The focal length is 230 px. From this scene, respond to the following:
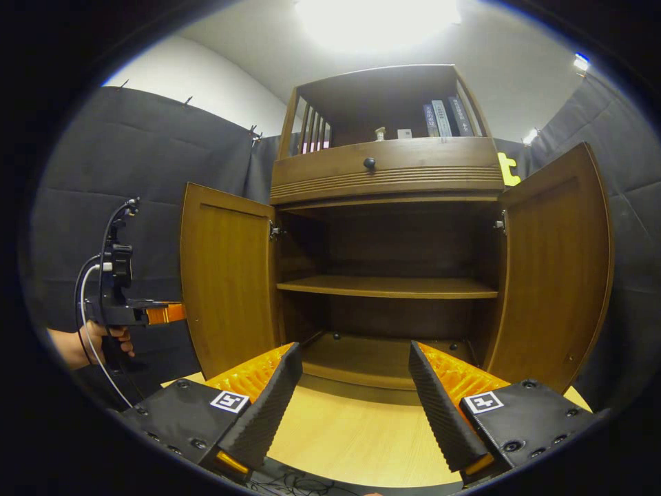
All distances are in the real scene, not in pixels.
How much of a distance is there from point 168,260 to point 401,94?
1431 millimetres

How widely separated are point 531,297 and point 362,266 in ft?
2.302

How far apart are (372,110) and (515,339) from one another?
0.981 m

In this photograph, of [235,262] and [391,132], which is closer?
[235,262]

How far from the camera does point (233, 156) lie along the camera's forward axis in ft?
3.996

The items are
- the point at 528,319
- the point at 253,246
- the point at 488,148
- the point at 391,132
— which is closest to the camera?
the point at 528,319

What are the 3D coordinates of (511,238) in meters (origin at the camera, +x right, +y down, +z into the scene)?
(0.321, -0.022, 0.299)

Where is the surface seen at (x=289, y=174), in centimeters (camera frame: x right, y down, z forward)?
(-11.1, -21.7, 54.6)

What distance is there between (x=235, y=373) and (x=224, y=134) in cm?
148.3

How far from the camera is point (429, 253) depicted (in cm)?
80.9

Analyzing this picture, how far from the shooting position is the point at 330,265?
929mm

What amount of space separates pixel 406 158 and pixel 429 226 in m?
0.464

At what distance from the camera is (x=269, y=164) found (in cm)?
135.0

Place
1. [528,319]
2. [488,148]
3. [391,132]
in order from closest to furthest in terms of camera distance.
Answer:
[528,319] < [488,148] < [391,132]

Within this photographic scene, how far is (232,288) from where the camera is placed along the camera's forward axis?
444 mm

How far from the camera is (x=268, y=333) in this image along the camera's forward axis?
0.542 meters

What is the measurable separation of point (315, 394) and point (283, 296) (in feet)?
1.158

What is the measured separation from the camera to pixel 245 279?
48.2 cm

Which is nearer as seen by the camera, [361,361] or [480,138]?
[480,138]

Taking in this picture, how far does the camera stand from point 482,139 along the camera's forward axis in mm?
347

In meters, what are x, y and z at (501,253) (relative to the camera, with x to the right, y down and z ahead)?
(0.332, 0.011, 0.338)

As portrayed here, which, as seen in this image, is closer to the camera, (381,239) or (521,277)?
(521,277)

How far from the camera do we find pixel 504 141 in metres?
0.946
